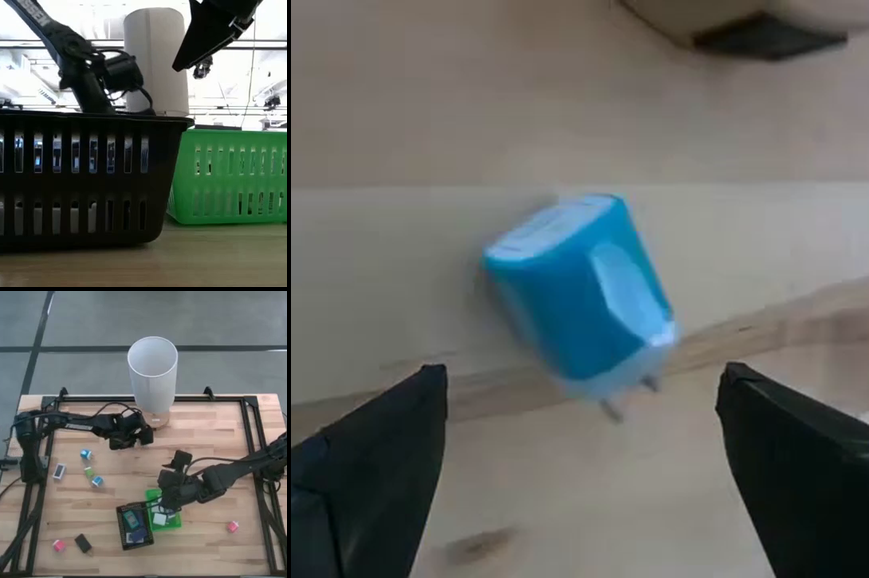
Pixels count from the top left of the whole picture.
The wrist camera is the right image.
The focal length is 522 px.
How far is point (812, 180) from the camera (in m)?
0.157
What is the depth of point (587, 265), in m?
0.094
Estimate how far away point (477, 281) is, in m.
0.117
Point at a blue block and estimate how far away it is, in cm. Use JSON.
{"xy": [582, 289], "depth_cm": 9.4}
